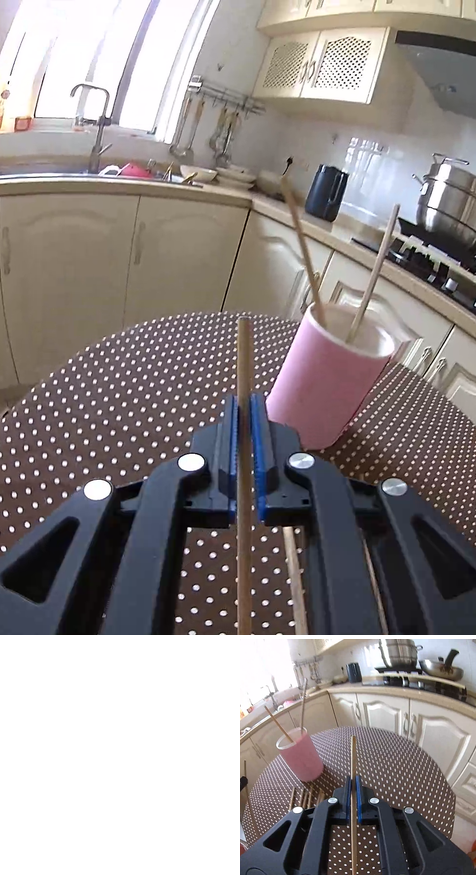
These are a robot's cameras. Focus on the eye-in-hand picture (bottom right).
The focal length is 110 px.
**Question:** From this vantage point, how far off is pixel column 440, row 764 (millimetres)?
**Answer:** About 534 millimetres.

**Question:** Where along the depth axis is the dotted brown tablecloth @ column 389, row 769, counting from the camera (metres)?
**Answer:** About 0.249 metres.

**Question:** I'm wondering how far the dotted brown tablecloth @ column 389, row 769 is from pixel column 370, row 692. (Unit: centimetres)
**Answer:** About 57.1 centimetres.

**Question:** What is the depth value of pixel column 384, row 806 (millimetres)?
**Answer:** About 74 millimetres.

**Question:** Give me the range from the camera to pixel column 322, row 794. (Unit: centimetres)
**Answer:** About 22.3 centimetres.

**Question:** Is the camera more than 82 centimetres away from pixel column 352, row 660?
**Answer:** Yes.

